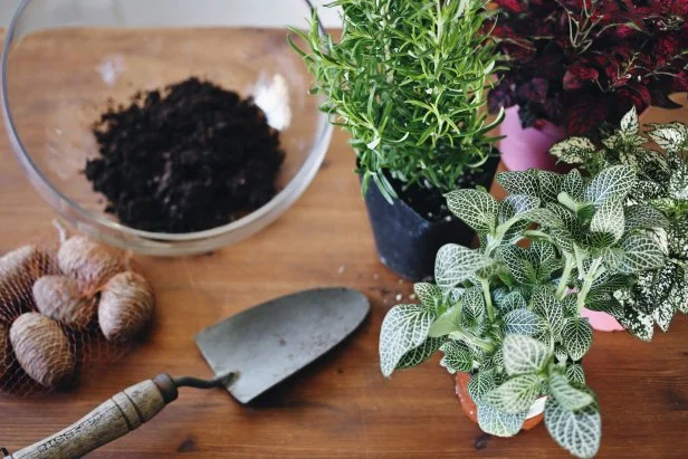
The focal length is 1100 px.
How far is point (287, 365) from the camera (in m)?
0.786
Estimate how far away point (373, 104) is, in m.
0.737
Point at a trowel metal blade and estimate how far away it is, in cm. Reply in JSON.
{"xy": [280, 337], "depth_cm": 80.1}
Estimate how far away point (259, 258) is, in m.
0.860
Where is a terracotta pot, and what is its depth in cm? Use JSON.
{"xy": [474, 409], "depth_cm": 76.4}
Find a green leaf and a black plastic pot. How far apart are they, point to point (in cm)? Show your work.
Green leaf: pixel (402, 334), depth ≈ 64.1 cm
Black plastic pot: pixel (414, 232), depth ≈ 79.3 cm
Offset across the image ≈ 6.1 cm
Depth offset = 79.3 - 64.1 = 15.2 cm
Total distance = √(offset across the image² + depth offset²) = √(6.1² + 15.2²) = 16.4 cm
